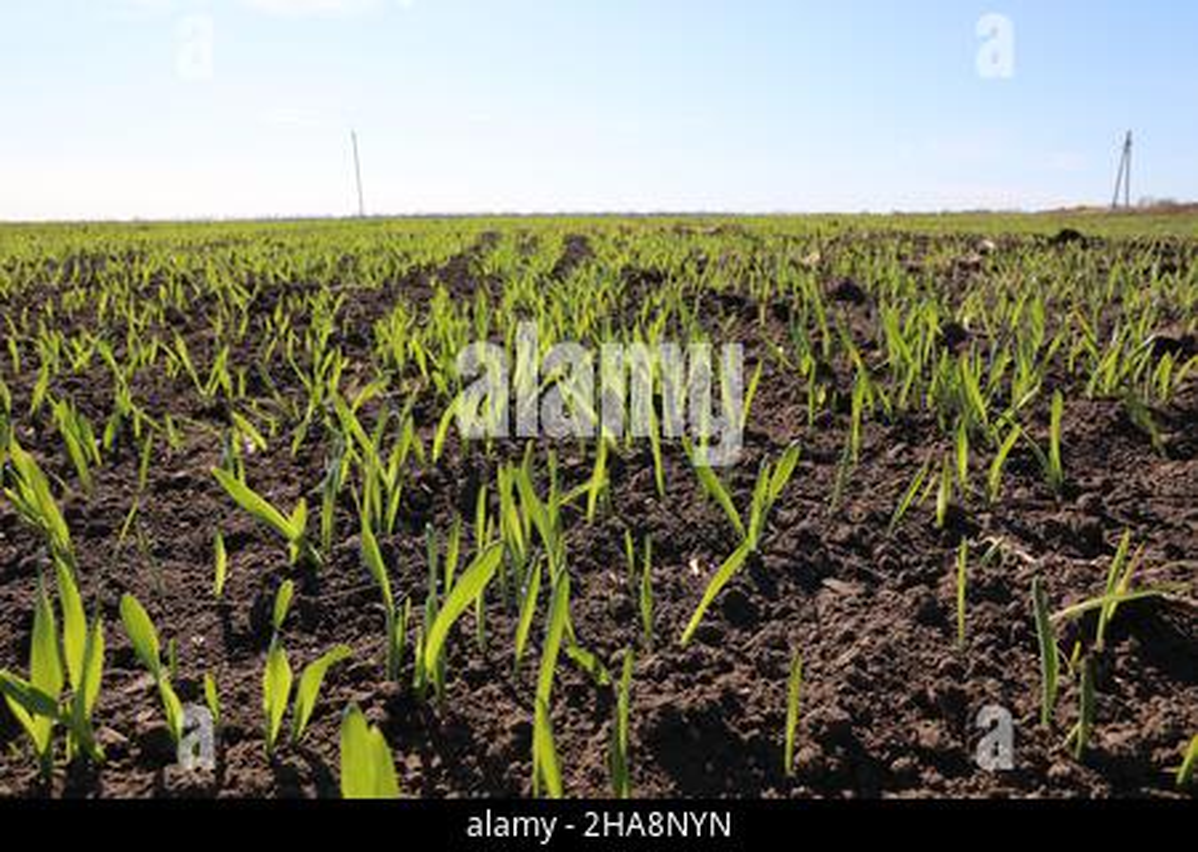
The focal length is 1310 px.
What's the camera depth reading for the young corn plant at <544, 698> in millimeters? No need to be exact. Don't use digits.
Five hundred thirty-three millimetres
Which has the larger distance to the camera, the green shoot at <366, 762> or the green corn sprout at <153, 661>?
The green corn sprout
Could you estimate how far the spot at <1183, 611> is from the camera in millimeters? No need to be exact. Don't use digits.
Six hundred seventy-eight millimetres
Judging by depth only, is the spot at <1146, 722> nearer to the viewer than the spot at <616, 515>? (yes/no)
Yes
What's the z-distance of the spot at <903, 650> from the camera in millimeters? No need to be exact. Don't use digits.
Six hundred eighty millimetres
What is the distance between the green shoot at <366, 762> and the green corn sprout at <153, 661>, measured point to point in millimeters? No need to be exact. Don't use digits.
One hundred sixty-four millimetres
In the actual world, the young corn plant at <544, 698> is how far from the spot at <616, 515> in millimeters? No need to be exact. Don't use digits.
Three hundred forty-five millimetres
